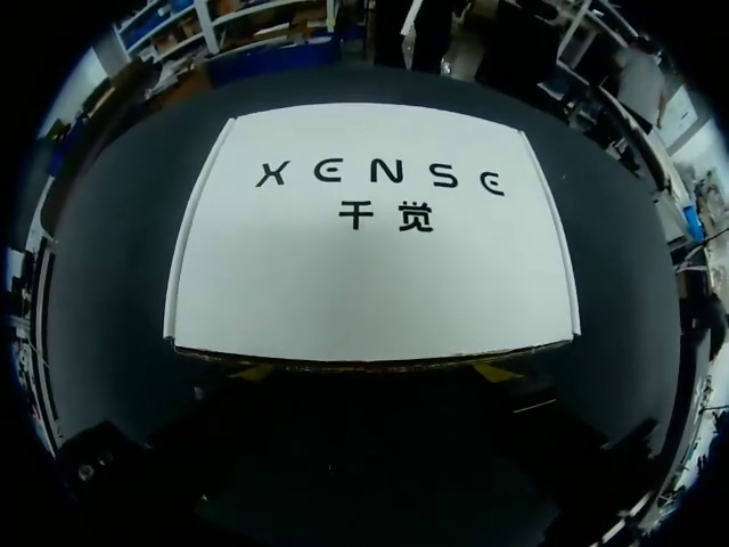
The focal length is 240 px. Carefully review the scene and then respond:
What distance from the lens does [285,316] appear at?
0.264 feet

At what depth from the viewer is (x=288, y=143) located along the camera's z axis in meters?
0.093

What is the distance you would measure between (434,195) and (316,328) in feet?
0.224

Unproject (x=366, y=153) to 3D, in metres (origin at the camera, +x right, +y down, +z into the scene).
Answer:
(-0.004, -0.055, 0.093)

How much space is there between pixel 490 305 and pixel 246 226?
10.1 centimetres

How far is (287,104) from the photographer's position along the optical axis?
0.174 meters

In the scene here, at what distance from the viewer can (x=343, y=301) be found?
82 millimetres

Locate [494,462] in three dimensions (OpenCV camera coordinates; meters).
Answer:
(0.079, 0.120, 0.111)

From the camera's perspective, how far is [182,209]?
0.460 ft

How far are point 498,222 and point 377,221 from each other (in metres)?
0.052

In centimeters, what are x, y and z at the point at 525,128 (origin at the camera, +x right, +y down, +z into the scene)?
(17.1, -17.5, 19.1)

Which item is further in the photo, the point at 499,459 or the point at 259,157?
the point at 499,459

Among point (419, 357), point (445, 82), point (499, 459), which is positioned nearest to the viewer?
point (419, 357)

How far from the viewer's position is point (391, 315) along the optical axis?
8.2 centimetres

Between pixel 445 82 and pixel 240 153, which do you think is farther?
pixel 445 82

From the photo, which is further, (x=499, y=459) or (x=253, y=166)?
(x=499, y=459)

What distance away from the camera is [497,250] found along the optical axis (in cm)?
8.8

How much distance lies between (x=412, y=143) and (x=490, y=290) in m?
0.072

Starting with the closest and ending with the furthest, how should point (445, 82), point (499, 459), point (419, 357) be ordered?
point (419, 357)
point (499, 459)
point (445, 82)

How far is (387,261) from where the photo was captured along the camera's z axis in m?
0.085

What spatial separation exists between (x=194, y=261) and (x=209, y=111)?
241 mm

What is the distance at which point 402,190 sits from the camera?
0.295 ft
